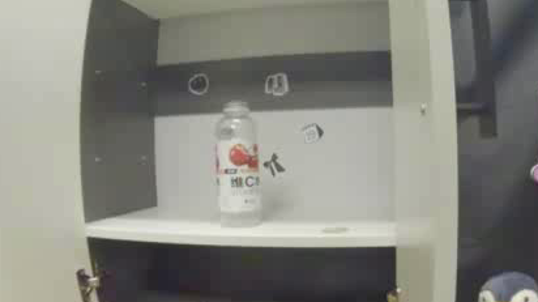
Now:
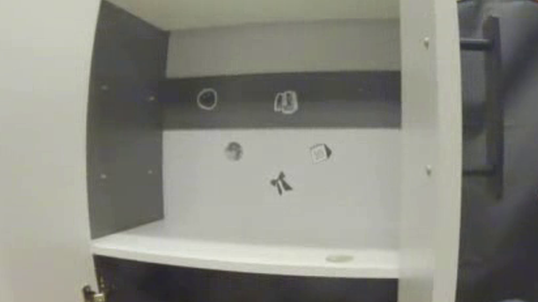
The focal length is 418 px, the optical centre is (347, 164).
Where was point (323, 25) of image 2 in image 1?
[311, 9]
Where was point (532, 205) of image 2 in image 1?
[524, 185]
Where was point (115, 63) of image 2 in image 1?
[108, 49]
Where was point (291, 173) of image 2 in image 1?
[284, 154]
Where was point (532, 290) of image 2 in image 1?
[529, 266]
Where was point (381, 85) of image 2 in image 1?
[371, 65]
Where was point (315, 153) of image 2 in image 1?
[307, 133]
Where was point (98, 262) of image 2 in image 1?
[93, 244]
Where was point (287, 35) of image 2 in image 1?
[277, 20]
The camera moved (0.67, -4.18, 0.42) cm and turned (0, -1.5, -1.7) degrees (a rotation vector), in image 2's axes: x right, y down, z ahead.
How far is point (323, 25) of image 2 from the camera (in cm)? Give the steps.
Same point in image 1: (311, 9)
Lens distortion: too large to triangulate
Depth: about 76.7 cm
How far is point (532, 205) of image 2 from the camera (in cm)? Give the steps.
Same point in image 1: (524, 185)
Lens distortion: too large to triangulate
Depth: about 96.2 cm
